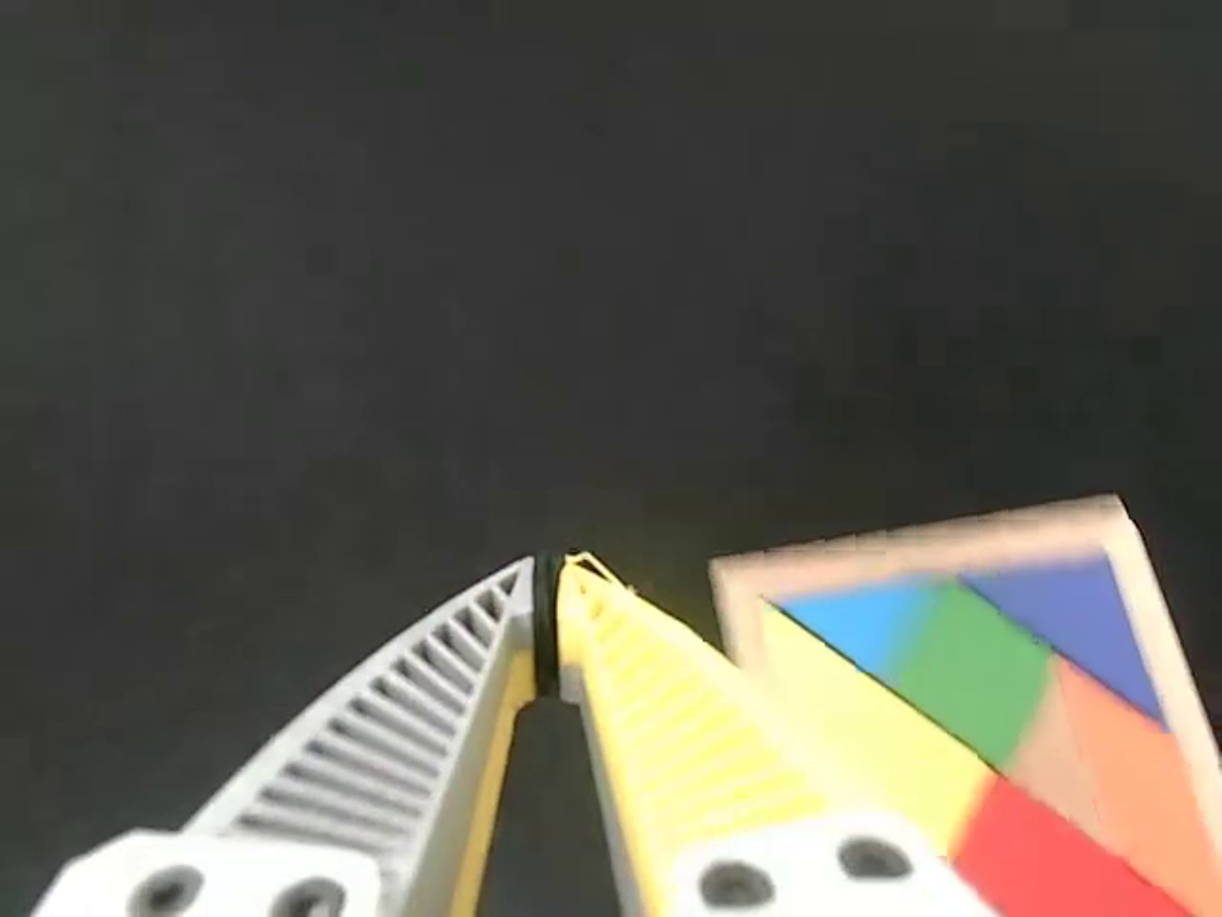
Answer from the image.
Planning a pinch grasp: is the green square narrower than the 0.064 meters finger gap?
A: Yes B: No
A: Yes
